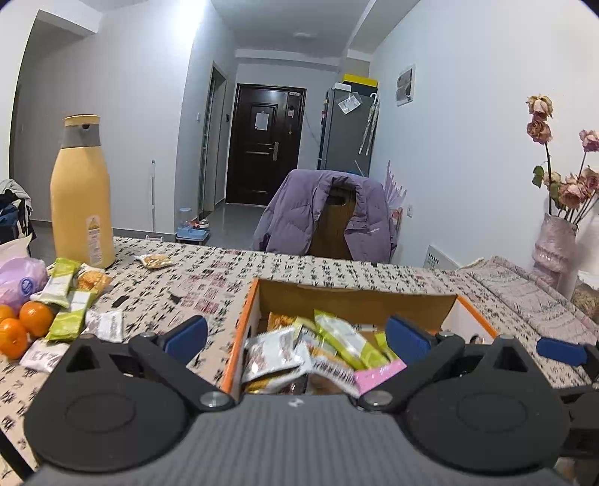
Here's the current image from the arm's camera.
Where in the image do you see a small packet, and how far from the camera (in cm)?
(154, 261), 52 centimetres
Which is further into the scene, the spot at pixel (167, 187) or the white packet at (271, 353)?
The spot at pixel (167, 187).
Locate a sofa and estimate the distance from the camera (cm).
Not found.
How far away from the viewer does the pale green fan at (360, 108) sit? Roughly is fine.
No pale green fan in this image.
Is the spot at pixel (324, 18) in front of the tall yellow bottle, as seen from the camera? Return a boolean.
False
